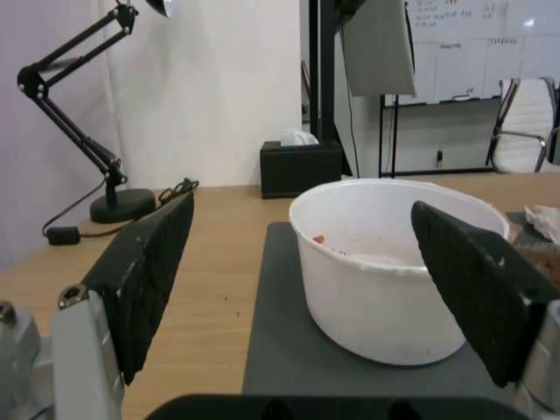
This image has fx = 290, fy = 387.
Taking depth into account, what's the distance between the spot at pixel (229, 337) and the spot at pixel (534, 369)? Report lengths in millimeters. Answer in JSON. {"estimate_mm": 292}
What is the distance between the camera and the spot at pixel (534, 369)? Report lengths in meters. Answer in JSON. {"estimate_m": 0.072}
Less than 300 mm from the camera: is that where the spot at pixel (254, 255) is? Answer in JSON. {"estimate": false}
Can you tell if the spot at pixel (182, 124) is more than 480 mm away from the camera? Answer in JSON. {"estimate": true}
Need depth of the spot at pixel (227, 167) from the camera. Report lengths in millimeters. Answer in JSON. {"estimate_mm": 834}
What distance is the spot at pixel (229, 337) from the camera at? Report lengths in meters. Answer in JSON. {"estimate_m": 0.325}
